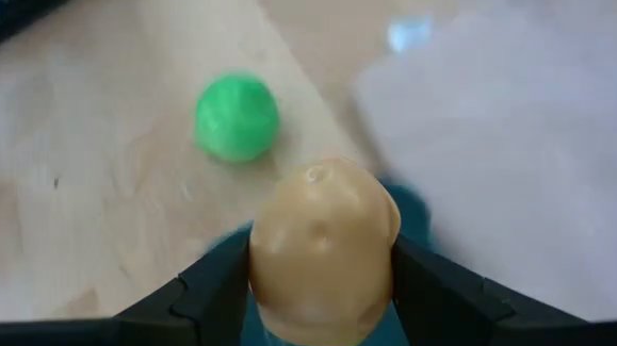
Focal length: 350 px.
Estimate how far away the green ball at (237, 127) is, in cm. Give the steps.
Real size ≈ 4.8 cm
Edge pixels: (237, 73), (237, 161)
Size in the image = 161 - 73 = 88 px
Depth = focal length × real size / size in the image = 350 × 4.8 / 88 = 19.1 cm
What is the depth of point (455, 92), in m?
0.19
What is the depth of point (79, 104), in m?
0.29
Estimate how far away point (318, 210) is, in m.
0.10
